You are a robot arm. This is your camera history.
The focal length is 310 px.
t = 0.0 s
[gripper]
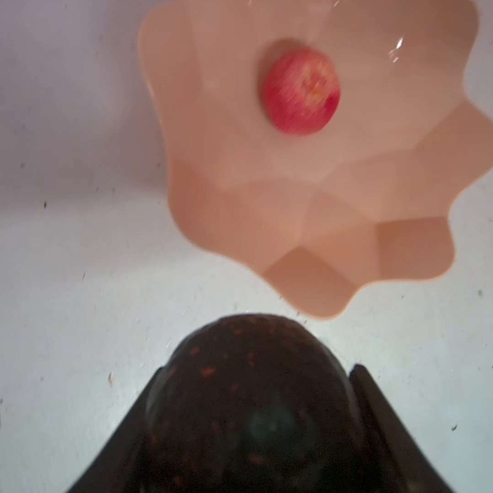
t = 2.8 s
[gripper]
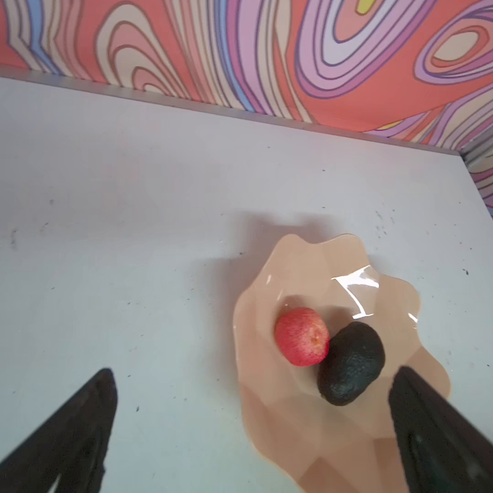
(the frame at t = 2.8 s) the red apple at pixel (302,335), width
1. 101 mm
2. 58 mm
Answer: 2
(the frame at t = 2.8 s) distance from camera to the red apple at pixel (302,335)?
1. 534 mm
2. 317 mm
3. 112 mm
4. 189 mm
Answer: 2
